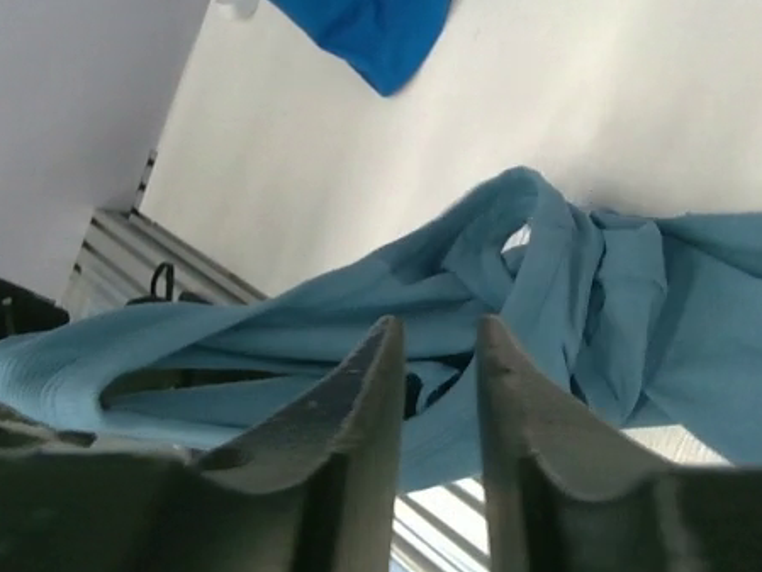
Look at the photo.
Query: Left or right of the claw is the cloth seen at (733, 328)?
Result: For the cloth seen at (733, 328), it's right.
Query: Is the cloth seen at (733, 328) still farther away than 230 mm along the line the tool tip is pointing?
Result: no
